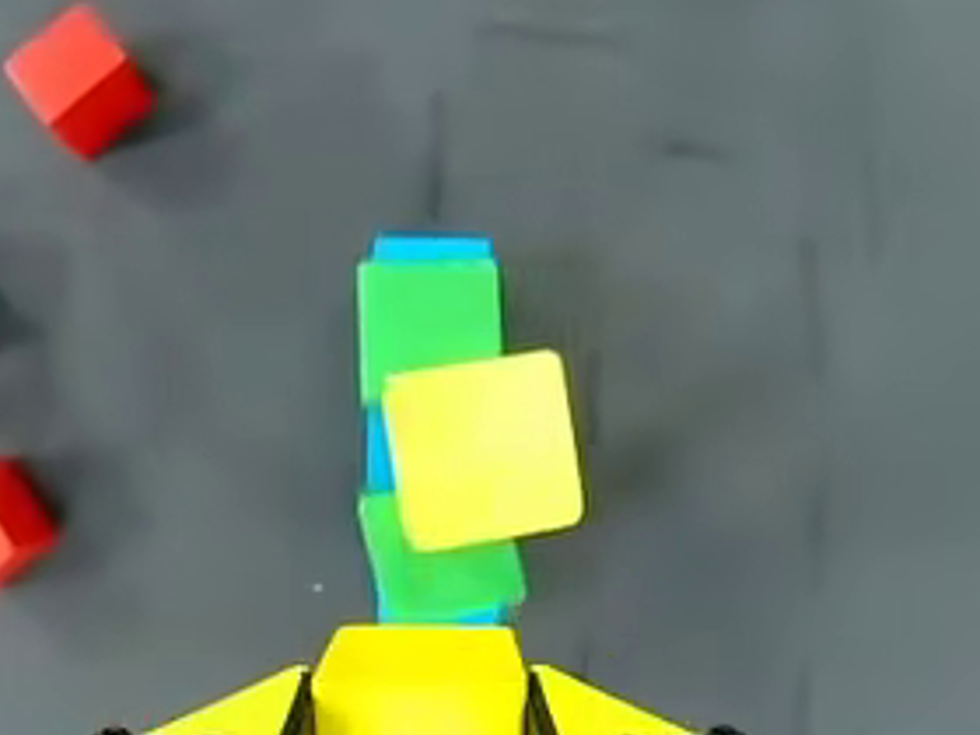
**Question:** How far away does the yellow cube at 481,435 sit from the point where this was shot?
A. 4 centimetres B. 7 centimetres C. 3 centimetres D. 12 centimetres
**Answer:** D. 12 centimetres

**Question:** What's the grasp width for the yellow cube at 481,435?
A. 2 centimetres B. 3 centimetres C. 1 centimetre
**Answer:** B. 3 centimetres

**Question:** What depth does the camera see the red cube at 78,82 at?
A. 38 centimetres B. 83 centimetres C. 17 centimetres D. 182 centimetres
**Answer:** C. 17 centimetres

